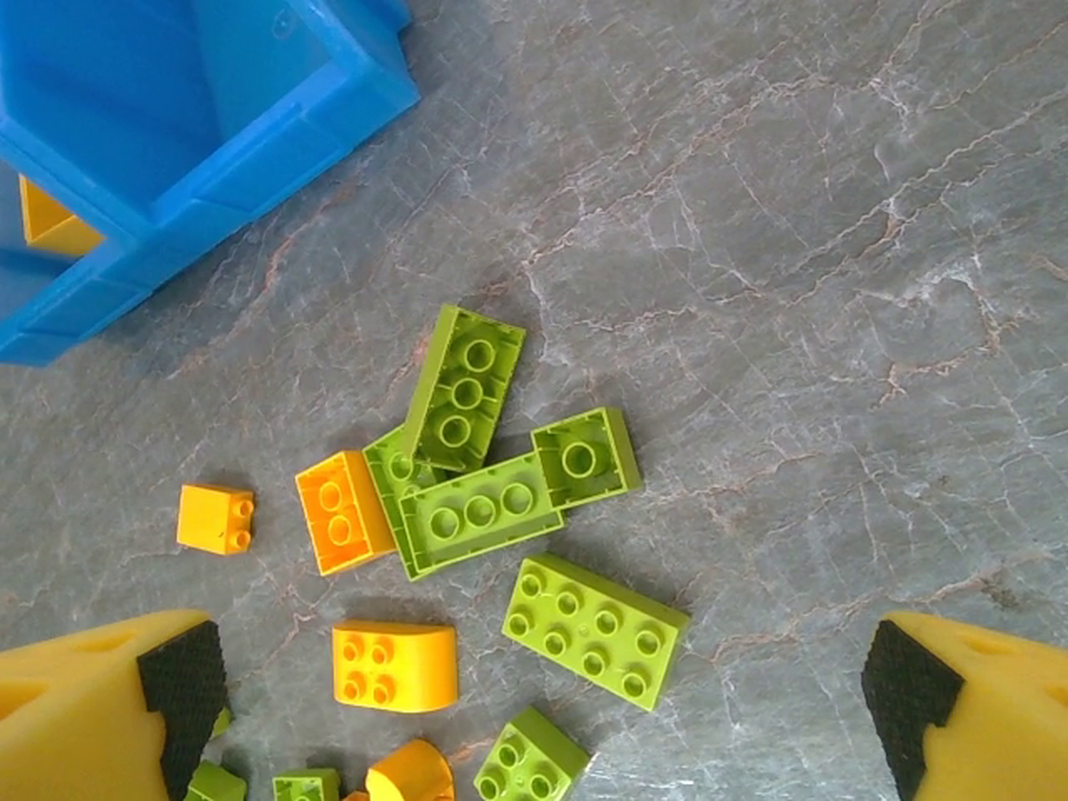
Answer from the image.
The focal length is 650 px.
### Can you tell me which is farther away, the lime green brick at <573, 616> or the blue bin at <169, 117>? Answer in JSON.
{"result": "blue bin"}

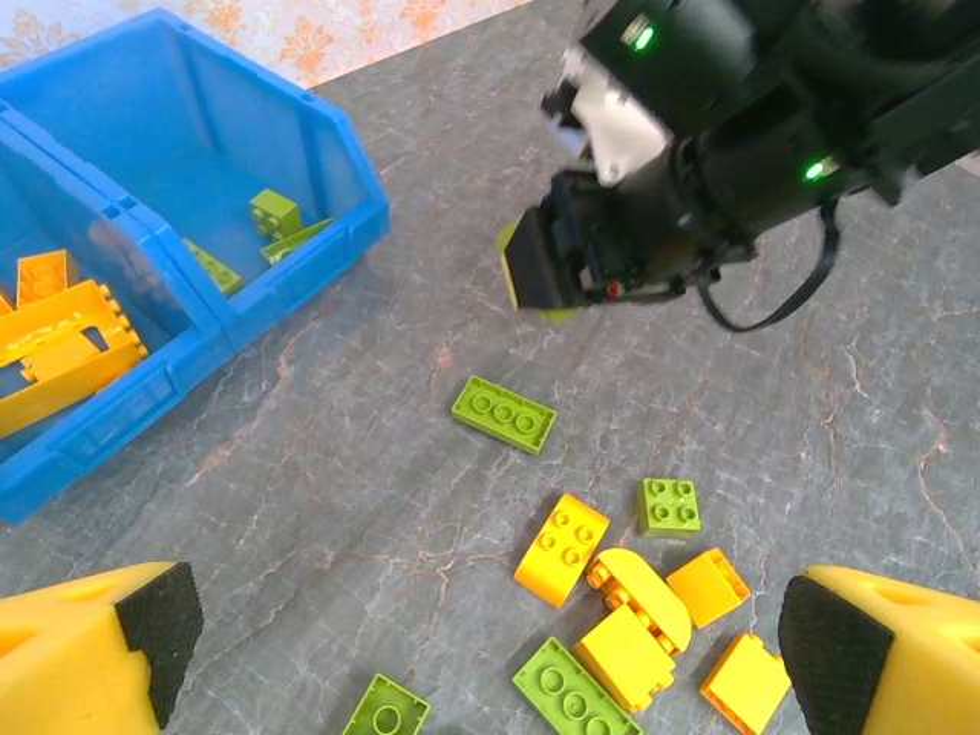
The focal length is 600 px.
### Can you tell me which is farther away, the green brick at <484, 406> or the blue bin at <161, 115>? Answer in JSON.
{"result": "blue bin"}

